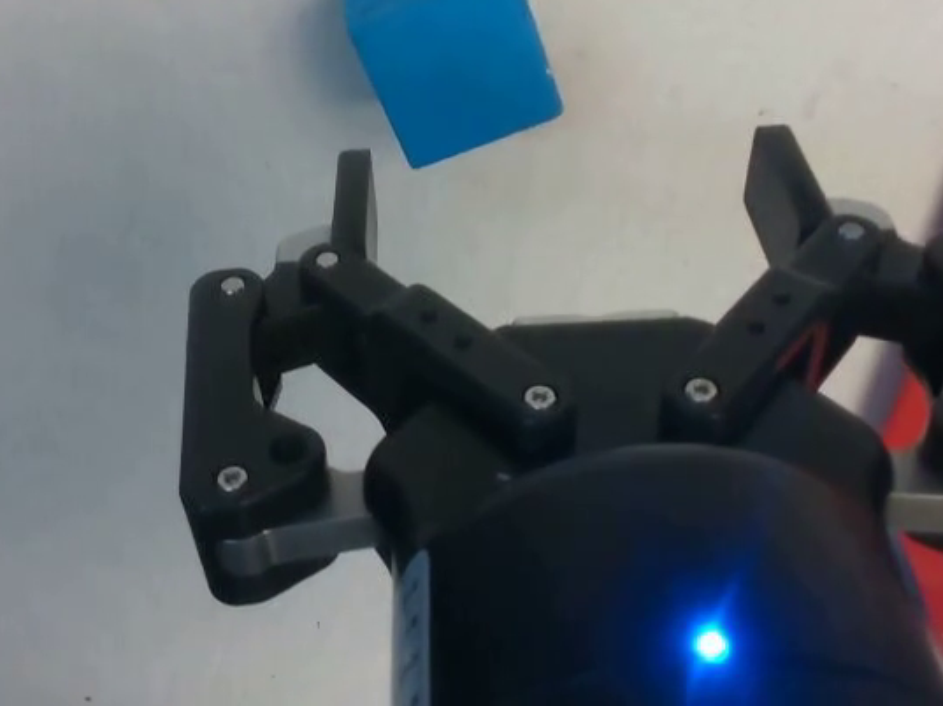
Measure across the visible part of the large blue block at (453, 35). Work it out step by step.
Real size ≈ 4.8 cm
Edge pixels: (366, 68), (529, 7)
Apparent size = sqrt((529 - 366)^2 + (68 - 7)^2) = 174 px
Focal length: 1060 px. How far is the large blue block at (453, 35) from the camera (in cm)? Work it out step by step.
Depth = focal length * real size / apparent size = 1060 * 4.8 / 174 = 29.2 cm
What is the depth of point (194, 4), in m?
0.338
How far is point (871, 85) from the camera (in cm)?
36.6
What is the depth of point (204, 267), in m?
0.399
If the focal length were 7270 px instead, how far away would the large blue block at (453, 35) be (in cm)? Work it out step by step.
Depth = focal length * real size / apparent size = 7270 * 4.8 / 174 = 200.6 cm
